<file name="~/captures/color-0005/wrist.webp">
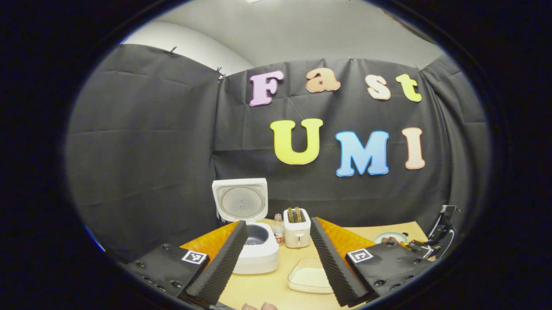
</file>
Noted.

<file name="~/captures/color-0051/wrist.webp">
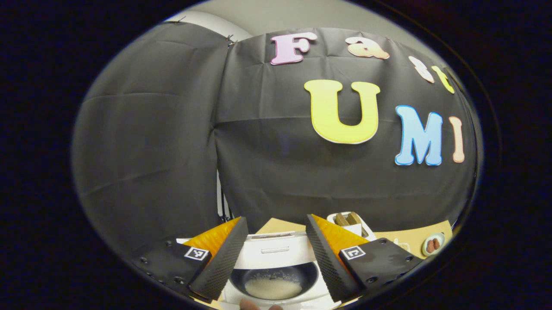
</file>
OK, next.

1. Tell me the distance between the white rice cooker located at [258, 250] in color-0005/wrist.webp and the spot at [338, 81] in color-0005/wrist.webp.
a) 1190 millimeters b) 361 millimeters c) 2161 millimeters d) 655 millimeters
a) 1190 millimeters
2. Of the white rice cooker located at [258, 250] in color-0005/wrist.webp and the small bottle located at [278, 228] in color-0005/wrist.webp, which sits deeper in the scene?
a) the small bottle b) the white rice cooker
a) the small bottle
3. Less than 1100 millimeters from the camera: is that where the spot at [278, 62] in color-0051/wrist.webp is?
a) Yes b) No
a) Yes
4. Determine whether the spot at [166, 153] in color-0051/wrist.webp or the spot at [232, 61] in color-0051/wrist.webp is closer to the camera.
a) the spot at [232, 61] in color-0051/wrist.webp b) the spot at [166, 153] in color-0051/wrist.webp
b) the spot at [166, 153] in color-0051/wrist.webp
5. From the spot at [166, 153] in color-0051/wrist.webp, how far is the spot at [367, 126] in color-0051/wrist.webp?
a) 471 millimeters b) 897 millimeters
b) 897 millimeters
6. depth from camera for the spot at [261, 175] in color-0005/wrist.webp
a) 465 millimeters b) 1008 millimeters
b) 1008 millimeters
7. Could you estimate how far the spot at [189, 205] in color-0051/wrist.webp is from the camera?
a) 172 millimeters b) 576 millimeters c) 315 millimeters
b) 576 millimeters
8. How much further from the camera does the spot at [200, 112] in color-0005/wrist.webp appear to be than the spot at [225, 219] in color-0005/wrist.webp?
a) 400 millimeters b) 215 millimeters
a) 400 millimeters
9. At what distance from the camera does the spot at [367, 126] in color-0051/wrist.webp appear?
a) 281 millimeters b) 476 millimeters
b) 476 millimeters
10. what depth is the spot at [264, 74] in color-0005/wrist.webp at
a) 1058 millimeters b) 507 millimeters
a) 1058 millimeters
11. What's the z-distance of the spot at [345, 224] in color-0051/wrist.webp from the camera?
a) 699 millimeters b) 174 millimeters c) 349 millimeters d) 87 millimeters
c) 349 millimeters
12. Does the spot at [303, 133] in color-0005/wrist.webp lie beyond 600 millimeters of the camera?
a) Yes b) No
a) Yes
